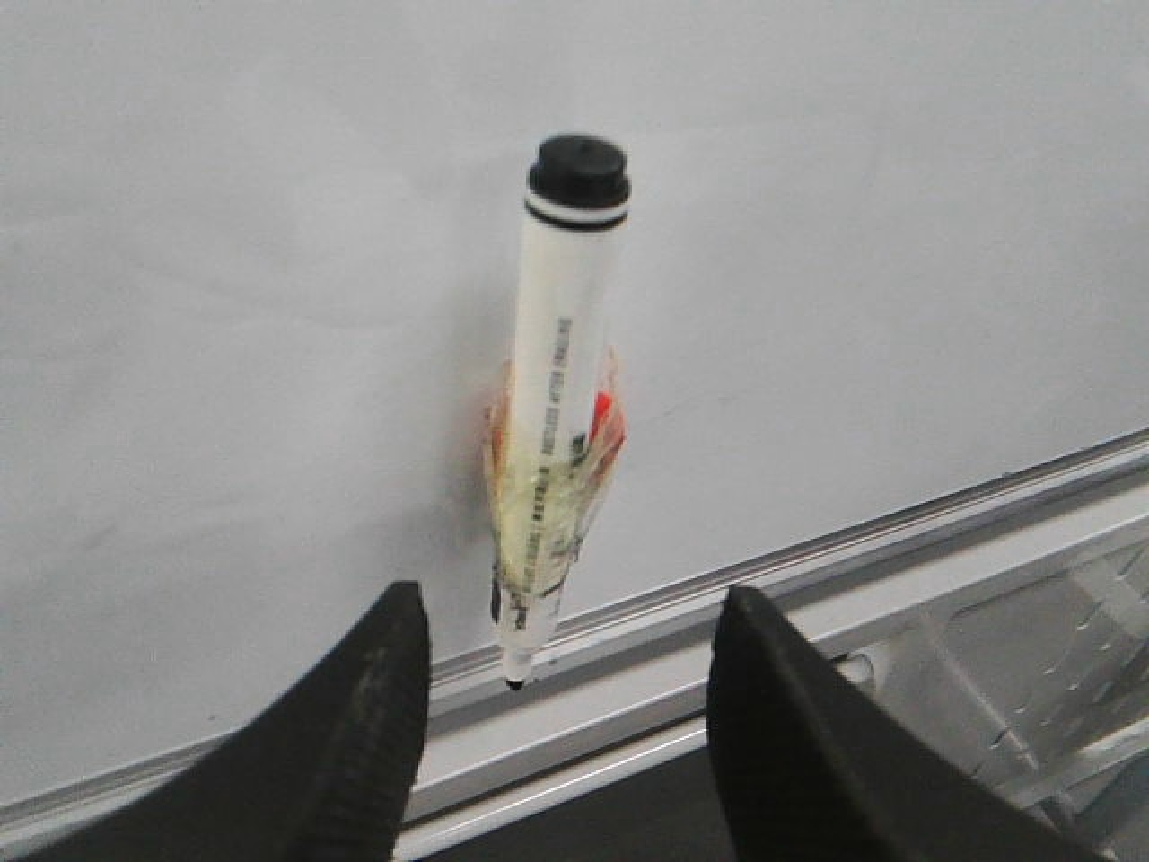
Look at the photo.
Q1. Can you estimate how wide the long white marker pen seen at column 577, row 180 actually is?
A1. 0.016 metres

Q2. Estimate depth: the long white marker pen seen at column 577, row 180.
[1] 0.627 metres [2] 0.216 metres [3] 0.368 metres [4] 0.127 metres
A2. 4

